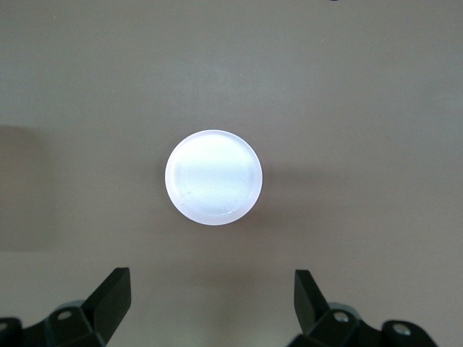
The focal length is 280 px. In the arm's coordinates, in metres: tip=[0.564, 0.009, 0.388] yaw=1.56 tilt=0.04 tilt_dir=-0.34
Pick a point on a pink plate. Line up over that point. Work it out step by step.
Pink plate: at (213, 178)
Where the gripper would land: (228, 175)
Error right in the picture ≈ -0.028 m
Error up in the picture ≈ -0.004 m
Picture right, in the arm's axes = (cos(yaw), sin(yaw)) = (cos(1.56), sin(1.56)) = (0.011, 1.000)
Picture up, in the arm's axes = (-sin(yaw), cos(yaw)) = (-1.000, 0.011)
Move = error right · picture right + error up · picture up = -0.028 · (0.011, 1.000) + (-0.004) · (-1.000, 0.011) = (0.004, -0.028) m
New position = tip + move = (0.564, 0.009) + (0.004, -0.028) = (0.568, -0.019) m
Distance to move = √(0.004² + (-0.028)²) = 0.028 m
Lined up to begin with (within 0.02 m)? 0.028 ≥ 0.02, so no
